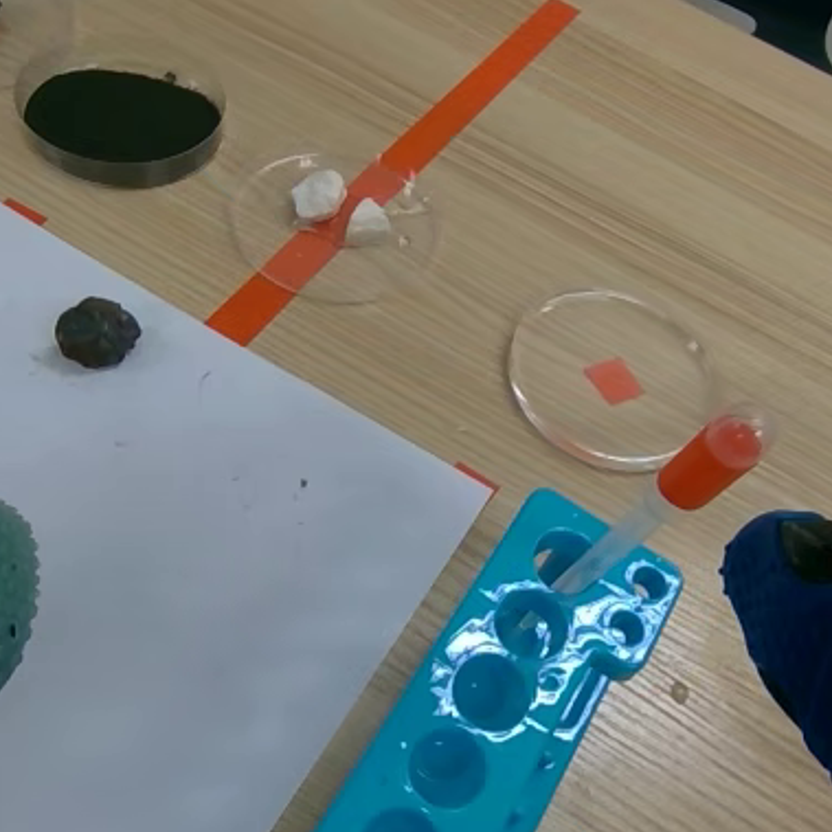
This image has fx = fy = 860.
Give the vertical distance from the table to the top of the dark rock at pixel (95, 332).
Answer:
16 millimetres
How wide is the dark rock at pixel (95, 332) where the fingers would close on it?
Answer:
27 millimetres
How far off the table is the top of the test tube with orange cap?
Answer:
158 millimetres
